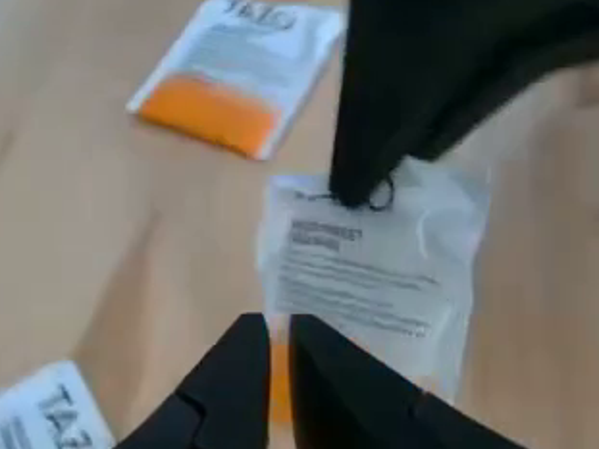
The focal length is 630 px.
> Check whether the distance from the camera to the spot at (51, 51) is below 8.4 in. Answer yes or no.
no
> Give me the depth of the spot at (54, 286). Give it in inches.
8.3 in
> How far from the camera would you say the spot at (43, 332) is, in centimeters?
20.2 cm
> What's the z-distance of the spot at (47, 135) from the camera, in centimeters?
24.9 cm
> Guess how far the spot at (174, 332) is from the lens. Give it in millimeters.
200 mm
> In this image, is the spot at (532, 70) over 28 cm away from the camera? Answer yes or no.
no
